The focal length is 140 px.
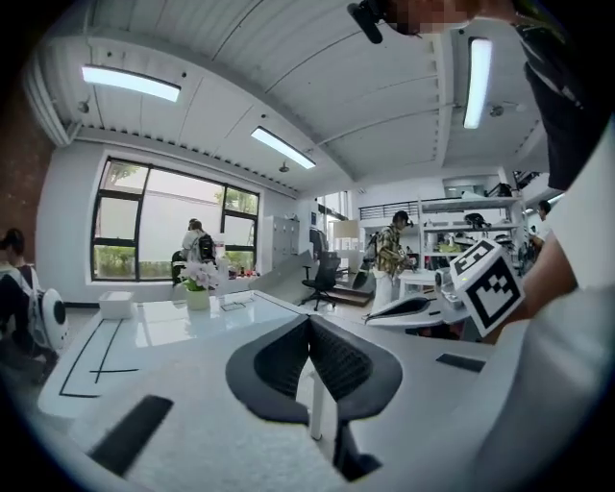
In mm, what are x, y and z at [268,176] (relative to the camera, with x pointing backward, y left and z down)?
(-3413, 982, -1701)

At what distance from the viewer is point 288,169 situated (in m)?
2.457

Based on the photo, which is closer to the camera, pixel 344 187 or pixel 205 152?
pixel 205 152

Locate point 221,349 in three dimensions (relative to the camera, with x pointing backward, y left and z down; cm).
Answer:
(-29.1, 22.0, 27.2)

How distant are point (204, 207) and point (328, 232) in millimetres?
4299

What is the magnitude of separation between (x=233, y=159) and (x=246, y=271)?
2.565 metres

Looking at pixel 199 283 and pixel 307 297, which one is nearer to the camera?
pixel 199 283

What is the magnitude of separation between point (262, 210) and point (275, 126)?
211.1 cm

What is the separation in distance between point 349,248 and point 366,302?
2.661m

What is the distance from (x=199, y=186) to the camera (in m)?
2.599

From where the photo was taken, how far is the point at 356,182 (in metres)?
3.254

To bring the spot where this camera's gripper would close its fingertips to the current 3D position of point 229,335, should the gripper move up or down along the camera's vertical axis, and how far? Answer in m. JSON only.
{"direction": "down", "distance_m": 0.221}

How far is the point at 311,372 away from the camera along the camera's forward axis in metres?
0.463

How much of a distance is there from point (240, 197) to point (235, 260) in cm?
159.5

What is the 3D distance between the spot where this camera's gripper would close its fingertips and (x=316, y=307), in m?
2.539

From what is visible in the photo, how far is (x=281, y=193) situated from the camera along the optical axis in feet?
13.246

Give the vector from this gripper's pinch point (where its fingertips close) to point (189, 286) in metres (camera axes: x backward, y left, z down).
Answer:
(-0.386, 0.498, 0.128)

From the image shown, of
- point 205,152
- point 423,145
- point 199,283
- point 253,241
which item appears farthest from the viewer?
point 253,241

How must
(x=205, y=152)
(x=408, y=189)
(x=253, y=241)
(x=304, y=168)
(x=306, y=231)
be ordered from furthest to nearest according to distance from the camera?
(x=408, y=189), (x=306, y=231), (x=253, y=241), (x=304, y=168), (x=205, y=152)

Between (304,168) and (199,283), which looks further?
(304,168)

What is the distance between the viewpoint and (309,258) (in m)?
3.956

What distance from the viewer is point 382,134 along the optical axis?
183.3cm

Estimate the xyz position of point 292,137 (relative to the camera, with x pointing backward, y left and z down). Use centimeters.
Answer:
(-208.8, 24.6, -175.0)

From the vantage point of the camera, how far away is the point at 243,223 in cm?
349.4

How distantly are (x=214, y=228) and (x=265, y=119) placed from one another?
2380 millimetres

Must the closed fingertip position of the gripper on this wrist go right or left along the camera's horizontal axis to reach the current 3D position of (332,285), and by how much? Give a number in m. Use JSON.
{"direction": "right", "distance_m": 0.457}

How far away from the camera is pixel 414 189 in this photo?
6.244 m
